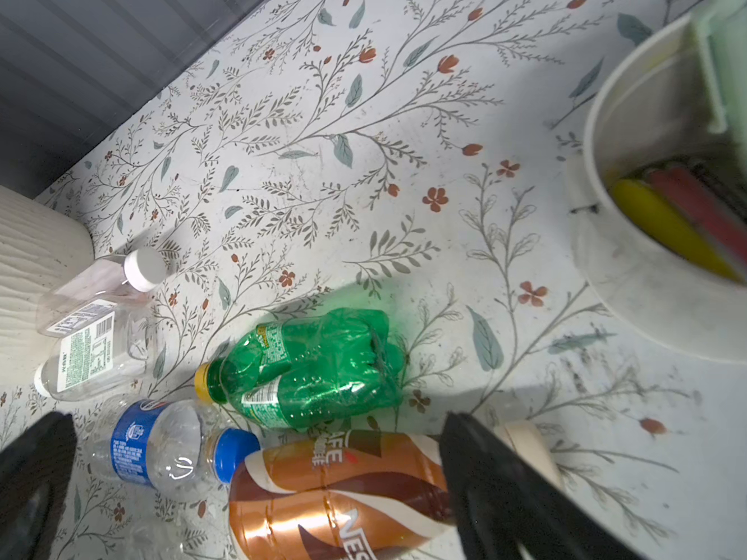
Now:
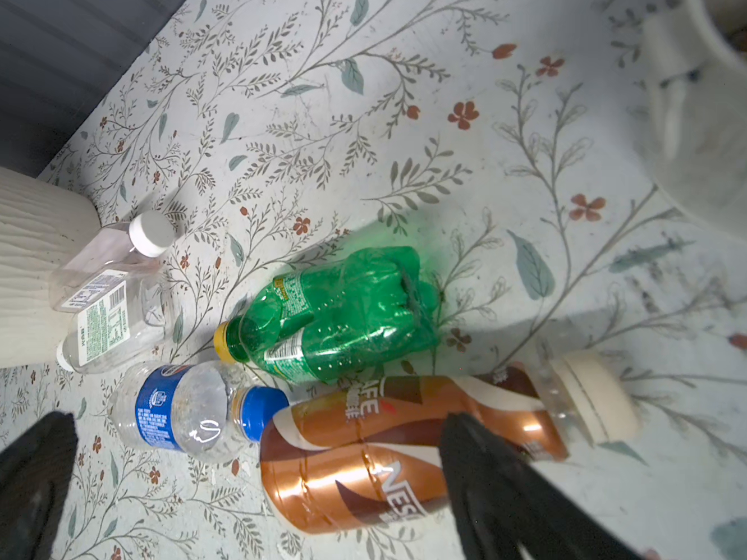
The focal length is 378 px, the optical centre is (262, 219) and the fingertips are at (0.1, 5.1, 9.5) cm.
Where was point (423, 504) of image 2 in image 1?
[375, 553]
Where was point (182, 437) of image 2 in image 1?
[154, 473]
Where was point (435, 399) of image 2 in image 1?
[393, 453]
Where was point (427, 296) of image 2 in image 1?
[393, 358]
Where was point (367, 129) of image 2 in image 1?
[353, 199]
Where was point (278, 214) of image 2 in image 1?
[266, 264]
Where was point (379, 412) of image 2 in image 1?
[343, 462]
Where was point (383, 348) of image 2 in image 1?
[350, 402]
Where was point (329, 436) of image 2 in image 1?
[295, 481]
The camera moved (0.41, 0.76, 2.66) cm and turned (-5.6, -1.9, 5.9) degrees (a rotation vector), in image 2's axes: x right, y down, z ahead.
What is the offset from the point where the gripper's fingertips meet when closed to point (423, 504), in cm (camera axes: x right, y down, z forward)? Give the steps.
Same point in image 1: (375, 553)
Lens distortion: small, but non-square pixels can throw off triangulation
Estimated depth ≈ 16.5 cm
Right of the camera ≈ 7.1 cm
Down from the camera ≈ 11.7 cm
Offset = (right, down, depth) − fingertips = (7.1, 11.7, 16.5) − (0.1, 5.1, 9.5) = (7.0, 6.6, 7.0) cm
Is that point where the fingertips would close? no
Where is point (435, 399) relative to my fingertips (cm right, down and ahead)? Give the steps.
Same point in image 1: (393, 453)
Lens distortion: small, but non-square pixels can throw off triangulation
Estimated depth ≈ 17.4 cm
Right of the camera ≈ 8.0 cm
Down from the camera ≈ 7.7 cm
Offset = (right, down, depth) − fingertips = (8.0, 7.7, 17.4) − (0.1, 5.1, 9.5) = (7.9, 2.6, 7.9) cm
Is that point where the fingertips would close? no
